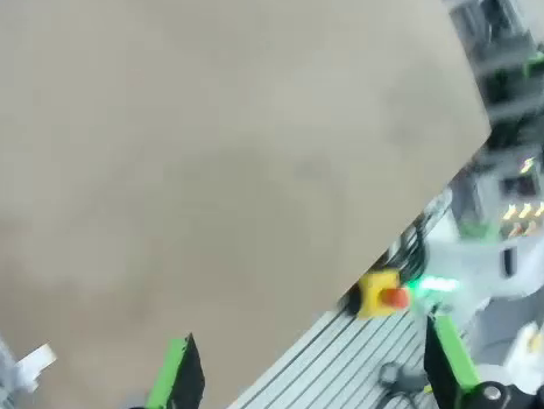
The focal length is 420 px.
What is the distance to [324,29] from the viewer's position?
0.548 metres

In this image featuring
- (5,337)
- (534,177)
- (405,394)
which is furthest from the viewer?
(534,177)

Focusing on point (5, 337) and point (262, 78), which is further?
point (262, 78)

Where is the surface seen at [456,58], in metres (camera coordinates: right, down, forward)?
(0.374, -0.305, 0.776)

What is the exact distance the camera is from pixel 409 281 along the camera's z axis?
0.781 metres

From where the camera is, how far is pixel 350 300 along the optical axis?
726 mm

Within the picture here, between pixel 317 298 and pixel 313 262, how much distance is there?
0.045 meters

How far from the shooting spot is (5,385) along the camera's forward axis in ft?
0.913

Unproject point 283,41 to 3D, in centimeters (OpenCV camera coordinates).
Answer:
(1.2, -20.5, 50.3)

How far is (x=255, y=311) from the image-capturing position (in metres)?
0.447

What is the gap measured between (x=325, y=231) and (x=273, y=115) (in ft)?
0.511

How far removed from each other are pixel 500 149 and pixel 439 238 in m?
1.975

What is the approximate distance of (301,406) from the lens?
2.093 ft

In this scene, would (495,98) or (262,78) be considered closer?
(262,78)

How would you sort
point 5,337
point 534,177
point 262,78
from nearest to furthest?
point 5,337, point 262,78, point 534,177

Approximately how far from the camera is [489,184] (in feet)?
8.450

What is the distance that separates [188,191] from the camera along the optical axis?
413 mm

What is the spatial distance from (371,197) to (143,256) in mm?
328

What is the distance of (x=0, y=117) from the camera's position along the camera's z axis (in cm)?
30.7

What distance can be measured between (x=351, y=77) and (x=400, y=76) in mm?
126

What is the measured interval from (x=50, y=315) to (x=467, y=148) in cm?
75.9

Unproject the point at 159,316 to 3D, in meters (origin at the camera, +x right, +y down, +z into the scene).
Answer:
(-0.109, 0.105, 0.382)

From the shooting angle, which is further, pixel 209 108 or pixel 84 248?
pixel 209 108
